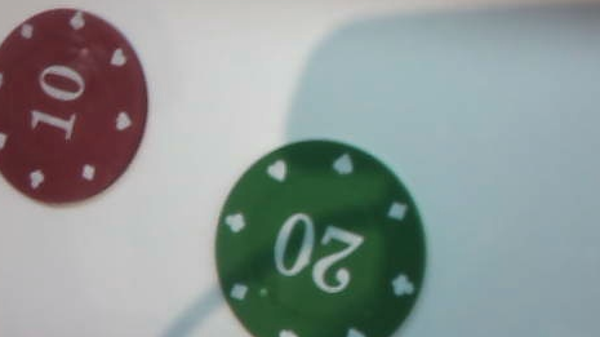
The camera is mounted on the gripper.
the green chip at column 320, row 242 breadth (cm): 4
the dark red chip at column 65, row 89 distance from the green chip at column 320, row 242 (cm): 6
